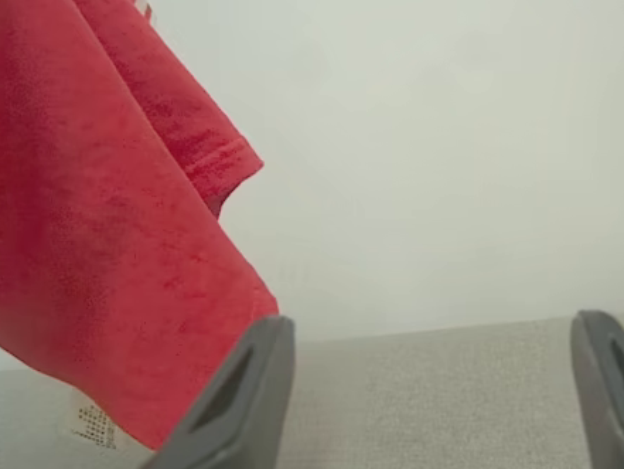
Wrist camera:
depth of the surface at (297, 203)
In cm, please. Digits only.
63.5
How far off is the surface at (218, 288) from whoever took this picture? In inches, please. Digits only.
10.4
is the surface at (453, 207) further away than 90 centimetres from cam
No.
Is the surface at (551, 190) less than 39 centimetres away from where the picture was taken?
No.
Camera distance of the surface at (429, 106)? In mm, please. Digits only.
581
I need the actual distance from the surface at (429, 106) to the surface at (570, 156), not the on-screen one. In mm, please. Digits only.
128
